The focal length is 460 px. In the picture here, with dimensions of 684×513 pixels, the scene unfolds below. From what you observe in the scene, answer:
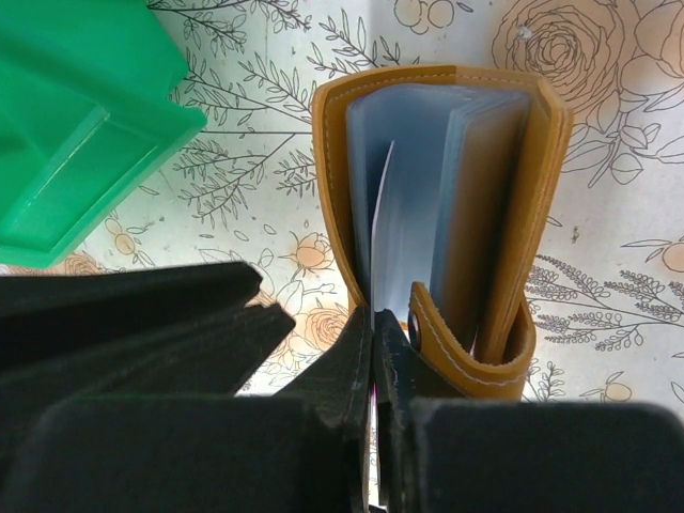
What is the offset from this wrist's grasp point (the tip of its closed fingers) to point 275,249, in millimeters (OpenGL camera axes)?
(-39, 23, -56)

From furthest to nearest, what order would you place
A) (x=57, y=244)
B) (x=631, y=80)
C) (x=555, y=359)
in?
1. (x=57, y=244)
2. (x=555, y=359)
3. (x=631, y=80)

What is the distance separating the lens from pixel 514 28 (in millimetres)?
135

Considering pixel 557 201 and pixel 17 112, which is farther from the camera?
pixel 17 112

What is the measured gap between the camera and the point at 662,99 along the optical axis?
128 mm

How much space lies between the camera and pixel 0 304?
104mm

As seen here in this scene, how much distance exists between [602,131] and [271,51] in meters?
0.12

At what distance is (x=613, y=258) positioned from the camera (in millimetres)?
151

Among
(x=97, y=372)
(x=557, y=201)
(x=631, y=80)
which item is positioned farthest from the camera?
(x=557, y=201)

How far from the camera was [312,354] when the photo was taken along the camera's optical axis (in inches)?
8.81

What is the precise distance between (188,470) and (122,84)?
135 mm

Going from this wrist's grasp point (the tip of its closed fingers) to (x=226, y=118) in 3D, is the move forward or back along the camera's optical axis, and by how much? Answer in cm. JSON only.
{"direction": "forward", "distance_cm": 3.8}

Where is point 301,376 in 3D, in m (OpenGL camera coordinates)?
(-0.008, -0.024, -0.092)

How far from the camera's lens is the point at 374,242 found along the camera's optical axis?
128mm

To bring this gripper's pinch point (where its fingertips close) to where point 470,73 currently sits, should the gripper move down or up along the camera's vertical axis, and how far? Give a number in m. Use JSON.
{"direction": "up", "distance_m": 0.078}

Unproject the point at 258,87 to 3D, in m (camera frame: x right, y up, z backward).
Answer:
(-0.031, 0.063, -0.175)

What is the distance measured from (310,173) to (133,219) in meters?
0.10

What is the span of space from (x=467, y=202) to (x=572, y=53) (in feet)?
0.22

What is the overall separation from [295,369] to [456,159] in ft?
0.53

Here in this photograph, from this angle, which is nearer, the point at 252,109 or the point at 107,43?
the point at 107,43

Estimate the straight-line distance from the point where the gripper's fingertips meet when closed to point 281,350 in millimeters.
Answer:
95

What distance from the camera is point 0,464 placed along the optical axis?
83mm

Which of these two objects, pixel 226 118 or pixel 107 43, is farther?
pixel 226 118

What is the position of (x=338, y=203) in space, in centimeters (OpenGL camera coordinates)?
(-0.1, 1.5, -13.0)

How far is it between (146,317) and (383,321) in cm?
6.3

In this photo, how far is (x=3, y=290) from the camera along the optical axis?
10.8 cm

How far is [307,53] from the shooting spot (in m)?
0.16
